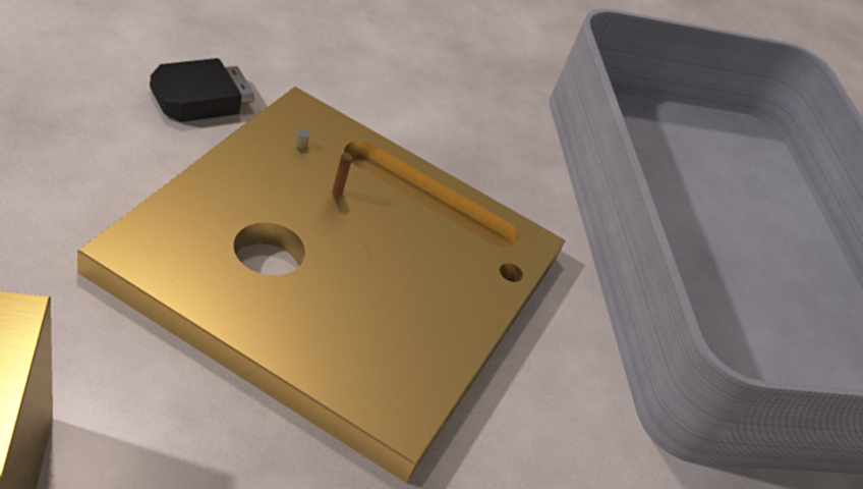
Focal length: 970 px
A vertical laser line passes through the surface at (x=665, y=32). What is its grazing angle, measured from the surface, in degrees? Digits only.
0
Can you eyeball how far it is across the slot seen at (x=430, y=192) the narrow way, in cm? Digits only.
1.8
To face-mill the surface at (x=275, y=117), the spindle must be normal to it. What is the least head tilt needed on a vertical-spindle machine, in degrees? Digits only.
0
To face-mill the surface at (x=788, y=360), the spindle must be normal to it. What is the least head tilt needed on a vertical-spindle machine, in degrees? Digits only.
0
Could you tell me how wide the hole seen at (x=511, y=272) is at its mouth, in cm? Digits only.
1.1
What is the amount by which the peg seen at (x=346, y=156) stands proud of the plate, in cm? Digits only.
2.1
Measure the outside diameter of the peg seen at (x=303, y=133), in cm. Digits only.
0.5
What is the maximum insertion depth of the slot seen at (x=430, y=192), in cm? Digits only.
0.8
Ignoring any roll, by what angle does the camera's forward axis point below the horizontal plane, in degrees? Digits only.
43
